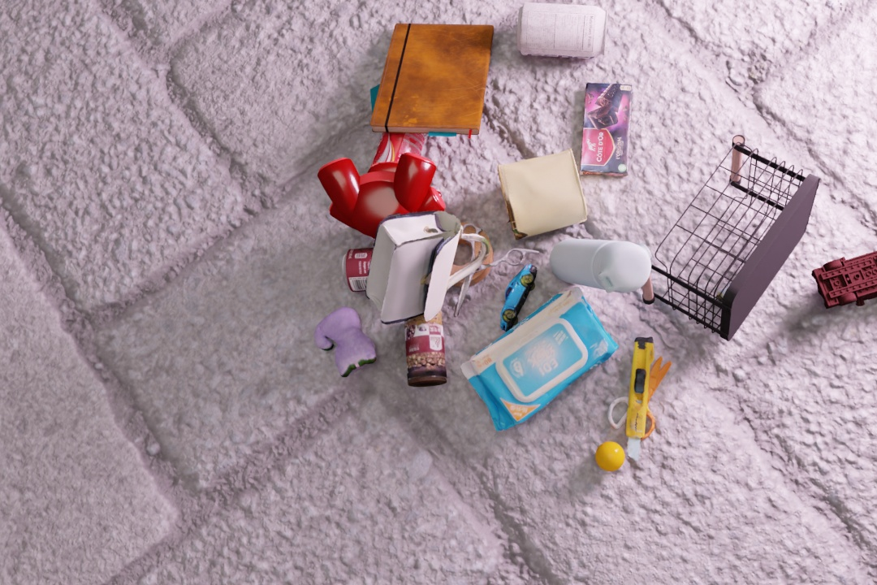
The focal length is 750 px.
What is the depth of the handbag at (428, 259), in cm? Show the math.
Opposite edges: (369, 263), (483, 263)
True size parallel to the image plane ≈ 15.3 cm
Apparent size = 483 - 369 = 114 px
Depth = focal length × true size / apparent size = 750 × 15.3 / 114 = 100.7 cm
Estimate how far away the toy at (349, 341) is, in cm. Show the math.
Opposite edges: (329, 314), (358, 367)
True size parallel to the image plane ≈ 8.9 cm
Apparent size = √((358 - 329)² + (367 - 314)²) = 60 px
Depth = focal length × true size / apparent size = 750 × 8.9 / 60 = 111.2 cm
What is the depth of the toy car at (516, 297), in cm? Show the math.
Opposite edges: (532, 264), (500, 328)
True size parallel to the image plane ≈ 10.3 cm
Apparent size = √((532 - 500)² + (328 - 264)²) = 72 px
Depth = focal length × true size / apparent size = 750 × 10.3 / 72 = 107.3 cm
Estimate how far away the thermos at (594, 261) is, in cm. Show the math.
Opposite edges: (549, 262), (651, 268)
True size parallel to the image plane ≈ 13.7 cm
Apparent size = √((651 - 549)² + (268 - 262)²) = 102 px
Depth = focal length × true size / apparent size = 750 × 13.7 / 102 = 100.7 cm
